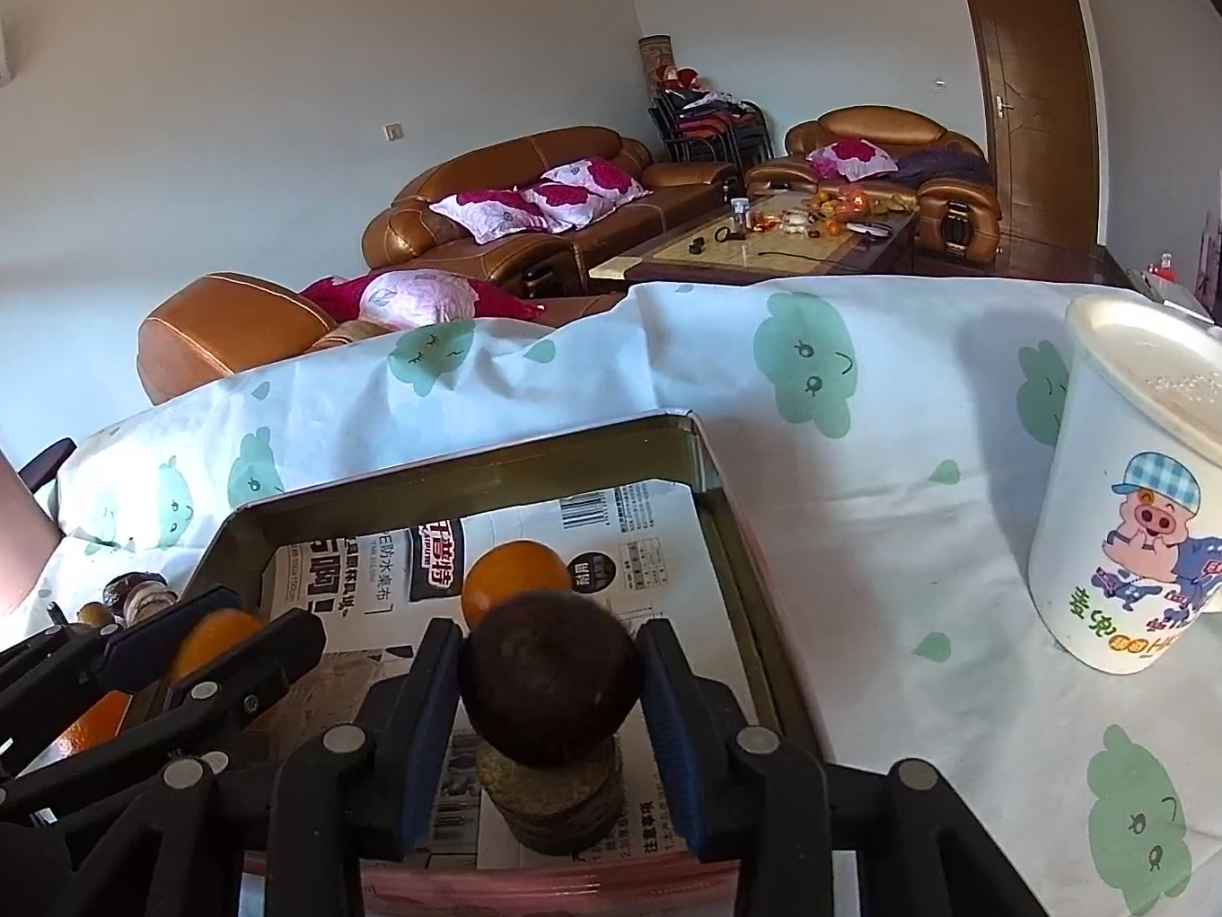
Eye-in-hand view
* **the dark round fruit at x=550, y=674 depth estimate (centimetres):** 10.1
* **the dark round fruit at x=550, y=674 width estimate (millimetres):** 35
